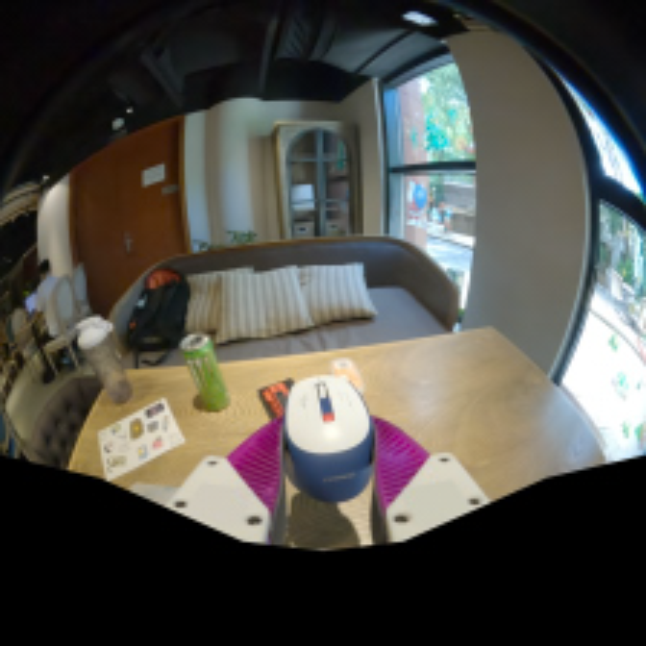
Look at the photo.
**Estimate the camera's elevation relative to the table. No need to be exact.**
About 37 centimetres

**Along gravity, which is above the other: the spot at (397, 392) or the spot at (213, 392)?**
The spot at (213, 392)

